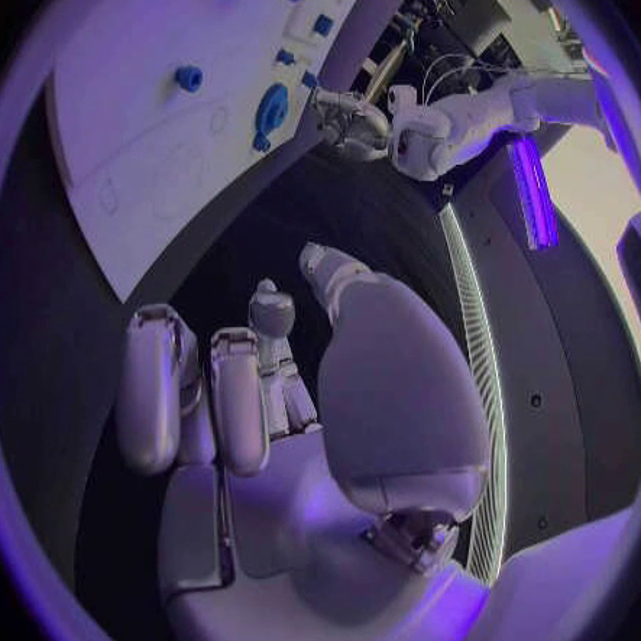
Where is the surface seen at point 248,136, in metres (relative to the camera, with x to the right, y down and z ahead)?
(-0.093, -0.188, 0.198)

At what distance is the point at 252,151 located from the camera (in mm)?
231

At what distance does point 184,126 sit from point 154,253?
0.327 feet

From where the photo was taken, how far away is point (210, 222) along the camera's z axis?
250 mm

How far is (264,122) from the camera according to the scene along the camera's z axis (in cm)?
19.1

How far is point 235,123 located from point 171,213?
0.10 meters

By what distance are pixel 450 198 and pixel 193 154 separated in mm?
3276

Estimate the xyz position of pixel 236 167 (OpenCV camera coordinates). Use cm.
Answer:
(-11.4, -16.6, 21.9)

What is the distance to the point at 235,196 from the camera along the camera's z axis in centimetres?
28.1

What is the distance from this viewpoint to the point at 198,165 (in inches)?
5.78

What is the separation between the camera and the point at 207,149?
145mm

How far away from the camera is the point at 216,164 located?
173mm

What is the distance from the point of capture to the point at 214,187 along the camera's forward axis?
0.649ft

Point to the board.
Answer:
(142, 132)

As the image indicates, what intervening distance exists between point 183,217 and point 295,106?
0.25m
